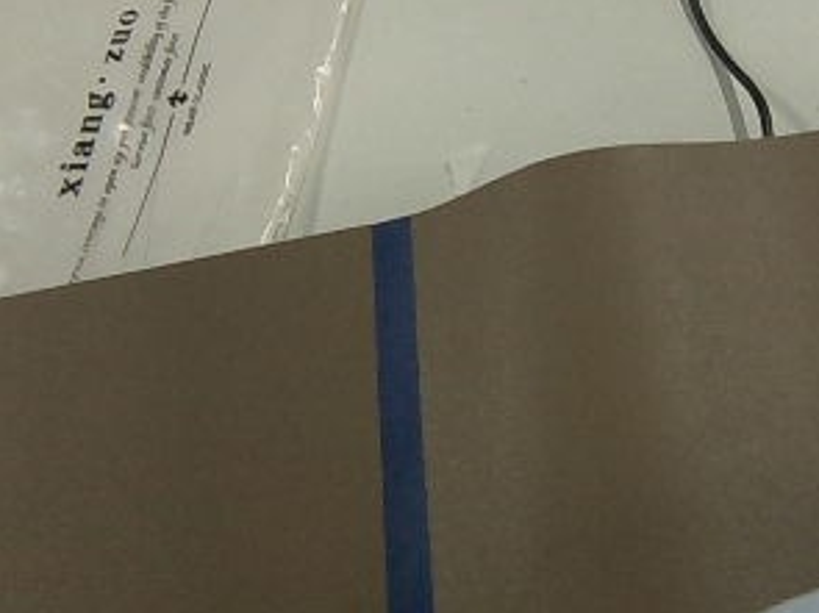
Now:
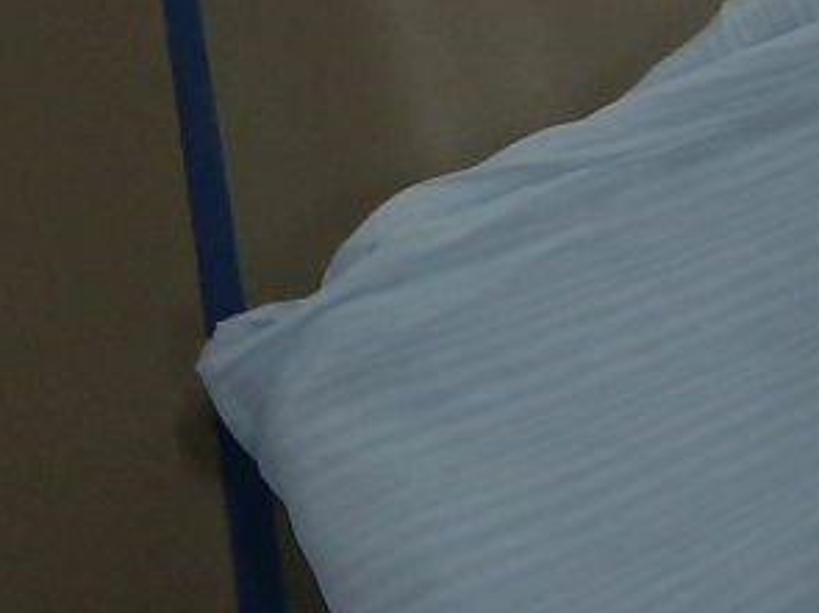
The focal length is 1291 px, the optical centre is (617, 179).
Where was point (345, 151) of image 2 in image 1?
[582, 575]
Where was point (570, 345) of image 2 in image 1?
out of view
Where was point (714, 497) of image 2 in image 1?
out of view
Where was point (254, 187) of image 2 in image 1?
out of view
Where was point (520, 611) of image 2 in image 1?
out of view
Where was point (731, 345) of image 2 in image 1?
out of view
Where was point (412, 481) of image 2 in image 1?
out of view
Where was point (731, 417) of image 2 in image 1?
out of view
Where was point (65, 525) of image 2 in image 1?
out of view
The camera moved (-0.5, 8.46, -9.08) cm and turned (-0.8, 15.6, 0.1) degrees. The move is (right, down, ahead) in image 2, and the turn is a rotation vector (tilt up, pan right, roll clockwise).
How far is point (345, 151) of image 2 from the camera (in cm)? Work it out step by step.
In image 1: (582, 575)
Lens distortion: small
Without the rotation = (582, 575) rotated by (0.8, -15.6, -0.1) degrees = (220, 573)
Parallax in y = 573 - 151 = 422 px
Pixels from centre = 573 - 179 = 394 px
Depth = (focal length * move down - pixels from centre * move ahead) / parallax = (1291 * 8.46 - 394 * (-9.08)) / 422 = (10921.86 - (-3577.52)) / 422 = 14499.38 / 422 = 34.4 cm
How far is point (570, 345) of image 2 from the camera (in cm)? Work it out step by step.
In image 1: out of view, so can't triangulate
Estimated depth ~ 31.9 cm
